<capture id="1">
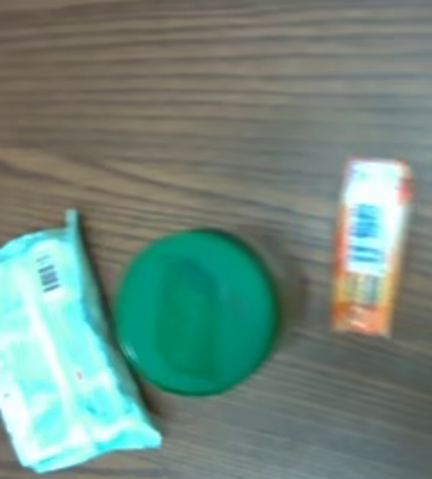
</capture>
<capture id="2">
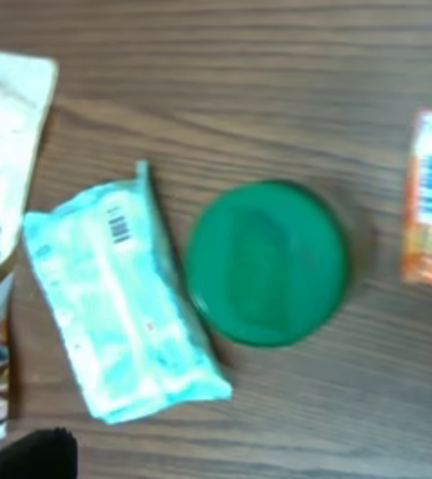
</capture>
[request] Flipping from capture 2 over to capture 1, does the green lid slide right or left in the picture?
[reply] Left
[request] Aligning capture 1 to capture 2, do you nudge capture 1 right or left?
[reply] Right
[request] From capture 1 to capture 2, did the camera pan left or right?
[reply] Left
